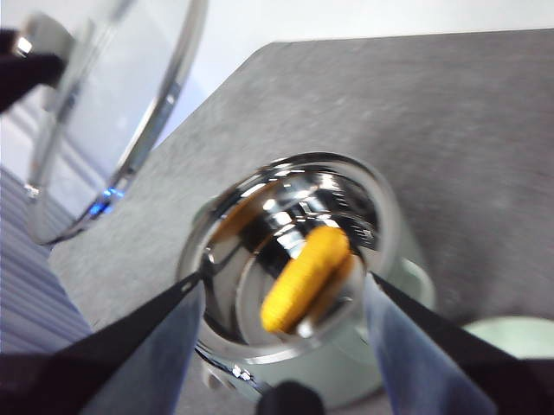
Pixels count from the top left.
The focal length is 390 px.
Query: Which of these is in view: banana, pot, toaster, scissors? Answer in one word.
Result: Pot
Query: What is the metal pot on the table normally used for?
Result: It is normally used for cooking food.
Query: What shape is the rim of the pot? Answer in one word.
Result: Round
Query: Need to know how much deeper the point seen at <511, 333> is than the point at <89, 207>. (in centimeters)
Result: 8.8
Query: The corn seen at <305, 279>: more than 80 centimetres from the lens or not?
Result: No
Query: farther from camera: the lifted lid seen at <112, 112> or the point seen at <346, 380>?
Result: point seen at <346, 380>
